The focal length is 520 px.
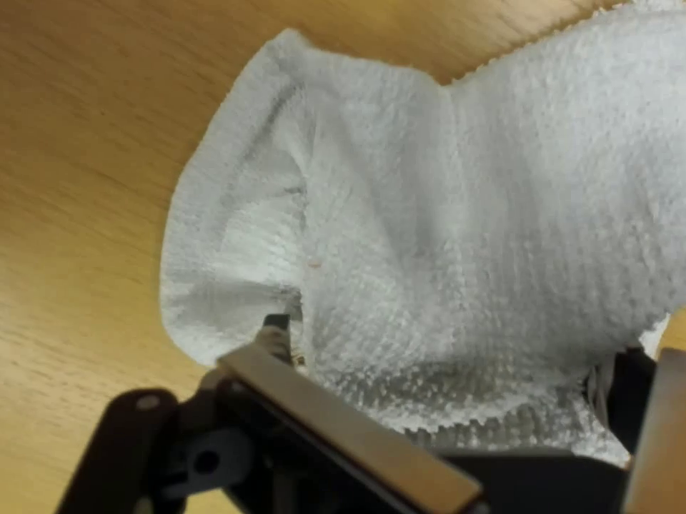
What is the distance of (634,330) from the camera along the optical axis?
0.142 m

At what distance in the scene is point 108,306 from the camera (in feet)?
0.692

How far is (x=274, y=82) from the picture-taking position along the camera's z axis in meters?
0.182

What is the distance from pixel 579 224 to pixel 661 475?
0.084 metres

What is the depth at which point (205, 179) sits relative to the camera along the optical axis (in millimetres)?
190

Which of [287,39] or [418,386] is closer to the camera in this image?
[418,386]

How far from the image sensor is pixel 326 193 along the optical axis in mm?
174

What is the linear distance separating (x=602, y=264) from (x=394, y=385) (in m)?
0.068

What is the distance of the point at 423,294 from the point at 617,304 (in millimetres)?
54

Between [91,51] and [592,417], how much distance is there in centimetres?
19.9

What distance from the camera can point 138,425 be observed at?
94 millimetres

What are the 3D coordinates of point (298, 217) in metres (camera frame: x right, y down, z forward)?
(-0.016, -0.014, 0.191)

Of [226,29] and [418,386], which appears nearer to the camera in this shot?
[418,386]

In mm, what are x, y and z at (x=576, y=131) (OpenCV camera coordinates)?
(69, -37, 156)

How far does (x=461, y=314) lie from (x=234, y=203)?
0.091 metres

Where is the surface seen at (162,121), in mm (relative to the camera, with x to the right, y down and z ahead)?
(-66, -49, 190)

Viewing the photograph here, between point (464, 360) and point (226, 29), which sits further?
point (226, 29)

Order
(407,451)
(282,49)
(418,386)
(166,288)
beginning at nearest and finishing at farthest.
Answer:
(407,451) → (418,386) → (282,49) → (166,288)

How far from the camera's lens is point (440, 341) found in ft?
0.530

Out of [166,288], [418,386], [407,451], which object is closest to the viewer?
[407,451]

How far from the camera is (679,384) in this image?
11.3cm

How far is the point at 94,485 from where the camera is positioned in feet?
0.260
